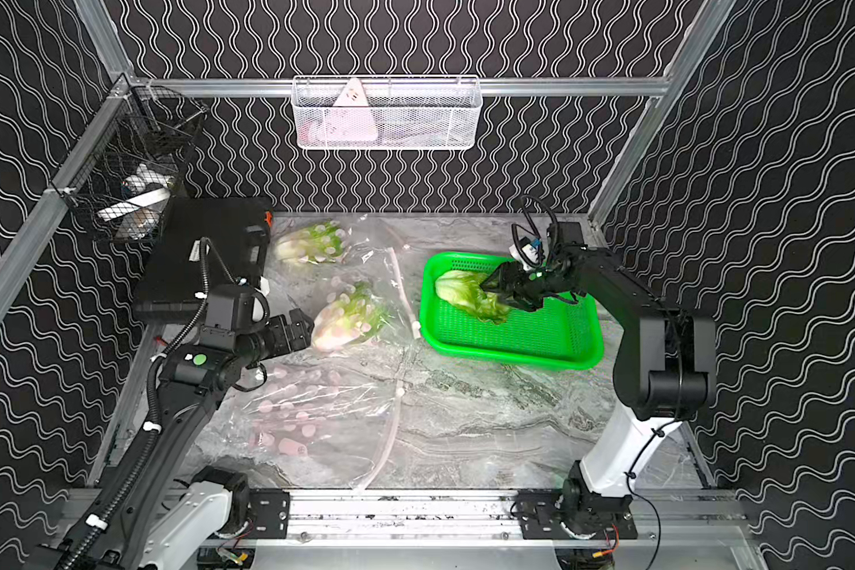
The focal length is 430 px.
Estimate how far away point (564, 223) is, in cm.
80.6
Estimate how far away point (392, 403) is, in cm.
88.0
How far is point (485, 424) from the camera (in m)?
0.87
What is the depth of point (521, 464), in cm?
81.6
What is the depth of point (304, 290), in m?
1.07
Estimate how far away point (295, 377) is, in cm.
85.6
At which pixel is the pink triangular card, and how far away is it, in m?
(340, 125), 0.893 m
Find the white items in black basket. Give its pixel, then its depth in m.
(140, 207), 0.737 m
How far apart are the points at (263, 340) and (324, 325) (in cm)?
26.2
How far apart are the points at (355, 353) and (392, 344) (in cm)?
10.3
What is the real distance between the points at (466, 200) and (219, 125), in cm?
69.5
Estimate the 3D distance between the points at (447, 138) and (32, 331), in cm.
83.7
